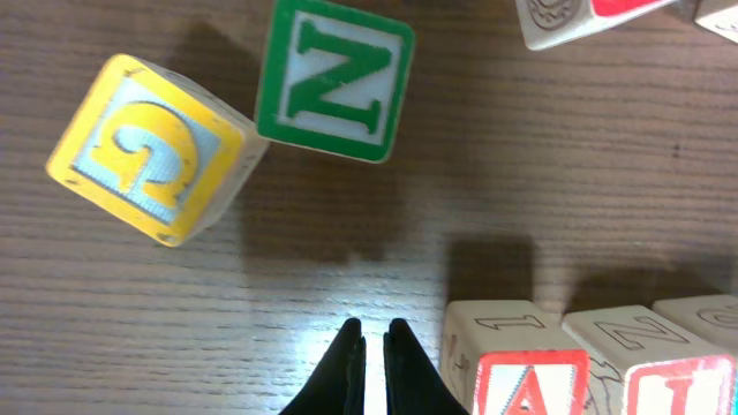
the surface at (x=220, y=159) ↔ the surface at (x=301, y=337) distance:
3 inches
the surface at (x=405, y=105) depth (from camera):
4 inches
depth at the surface at (x=301, y=337):
5 inches
